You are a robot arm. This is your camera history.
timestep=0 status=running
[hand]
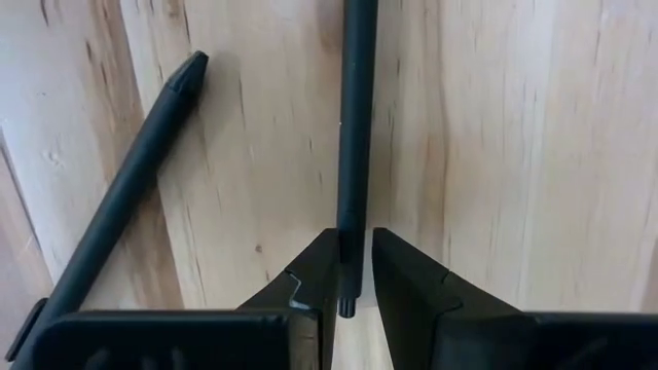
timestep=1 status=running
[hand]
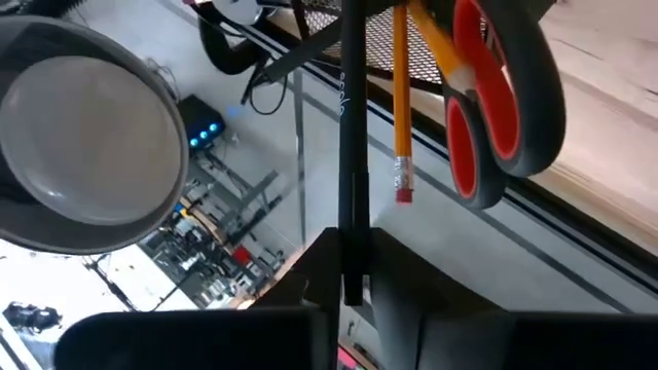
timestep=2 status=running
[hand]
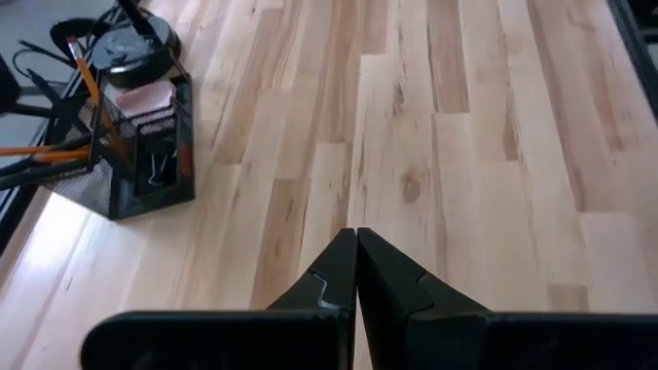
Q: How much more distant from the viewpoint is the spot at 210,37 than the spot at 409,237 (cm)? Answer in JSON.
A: {"answer_cm": 19}
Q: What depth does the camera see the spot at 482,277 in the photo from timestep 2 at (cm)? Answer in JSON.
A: {"answer_cm": 30}
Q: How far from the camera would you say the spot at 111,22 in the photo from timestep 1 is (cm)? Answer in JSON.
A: {"answer_cm": 355}
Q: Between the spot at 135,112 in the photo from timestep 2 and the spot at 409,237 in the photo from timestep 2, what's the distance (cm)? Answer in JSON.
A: {"answer_cm": 37}
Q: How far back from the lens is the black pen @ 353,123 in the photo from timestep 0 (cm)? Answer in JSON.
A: {"answer_cm": 10}
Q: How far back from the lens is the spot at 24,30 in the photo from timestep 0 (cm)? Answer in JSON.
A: {"answer_cm": 10}
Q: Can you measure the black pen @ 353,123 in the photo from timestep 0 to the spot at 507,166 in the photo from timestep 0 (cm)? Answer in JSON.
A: {"answer_cm": 6}
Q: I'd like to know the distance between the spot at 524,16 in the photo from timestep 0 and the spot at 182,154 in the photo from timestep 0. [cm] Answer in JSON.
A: {"answer_cm": 12}
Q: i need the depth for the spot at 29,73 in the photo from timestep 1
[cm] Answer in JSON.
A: {"answer_cm": 16}
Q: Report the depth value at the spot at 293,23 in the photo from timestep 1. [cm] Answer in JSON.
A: {"answer_cm": 34}
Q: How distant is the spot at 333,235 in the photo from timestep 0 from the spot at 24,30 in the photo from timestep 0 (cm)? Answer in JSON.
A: {"answer_cm": 11}
